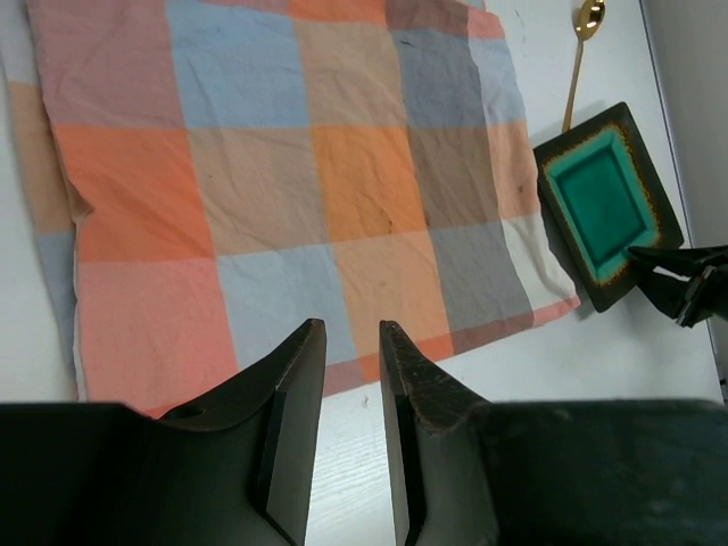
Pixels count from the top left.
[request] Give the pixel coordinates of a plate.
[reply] [609, 203]
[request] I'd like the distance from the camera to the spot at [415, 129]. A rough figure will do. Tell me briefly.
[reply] The camera is 17 inches from the spot at [415, 129].
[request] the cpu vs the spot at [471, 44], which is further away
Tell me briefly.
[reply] I can't tell, because I don't see any cpu.
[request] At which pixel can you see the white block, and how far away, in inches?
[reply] I don't see the white block anywhere in the frame.
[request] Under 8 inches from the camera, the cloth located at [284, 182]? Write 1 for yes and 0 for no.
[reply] 0
